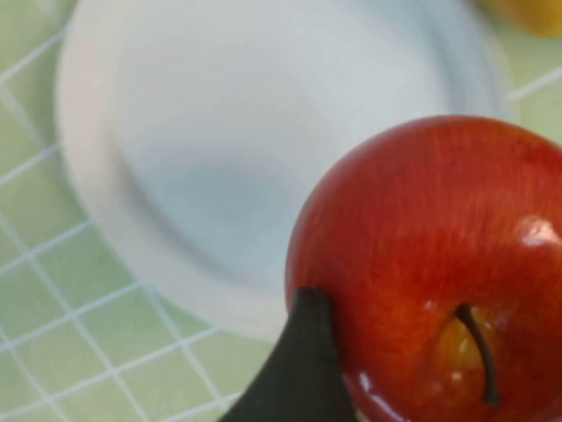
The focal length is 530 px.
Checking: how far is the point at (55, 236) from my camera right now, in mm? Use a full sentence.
In camera coordinates, the point at (55, 236) has a depth of 281 mm.
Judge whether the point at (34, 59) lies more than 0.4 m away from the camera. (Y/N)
N
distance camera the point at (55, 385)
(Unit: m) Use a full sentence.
The range from the camera to the point at (55, 385) is 0.312 m.
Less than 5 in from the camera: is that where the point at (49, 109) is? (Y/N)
N
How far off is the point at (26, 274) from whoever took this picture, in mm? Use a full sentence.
The point at (26, 274) sits 292 mm from the camera.
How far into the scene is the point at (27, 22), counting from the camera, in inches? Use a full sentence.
In camera coordinates, the point at (27, 22) has a depth of 9.8 in.
